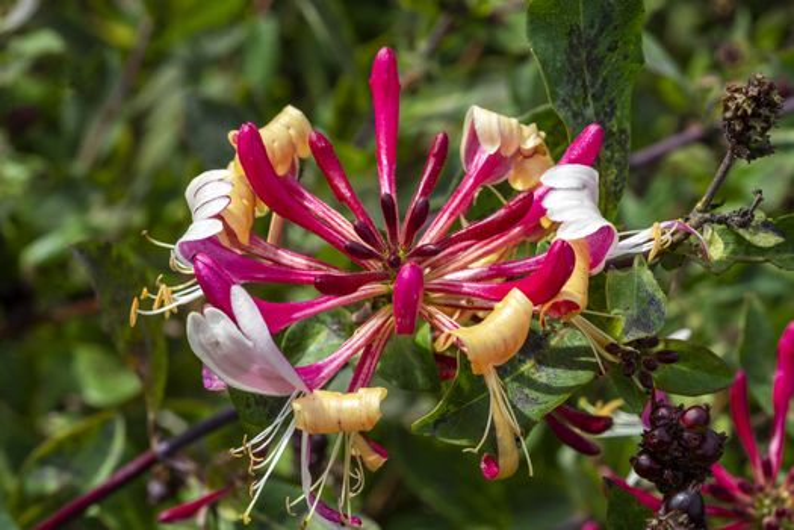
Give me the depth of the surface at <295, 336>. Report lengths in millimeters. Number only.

309

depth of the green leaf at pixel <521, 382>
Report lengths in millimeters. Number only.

288

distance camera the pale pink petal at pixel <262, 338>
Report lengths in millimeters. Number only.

269

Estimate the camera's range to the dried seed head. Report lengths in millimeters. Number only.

281

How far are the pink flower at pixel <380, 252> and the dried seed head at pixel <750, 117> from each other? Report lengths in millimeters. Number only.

67

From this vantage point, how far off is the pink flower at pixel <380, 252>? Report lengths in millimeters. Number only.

301

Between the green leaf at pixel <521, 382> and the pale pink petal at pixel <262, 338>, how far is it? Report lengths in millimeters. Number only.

47

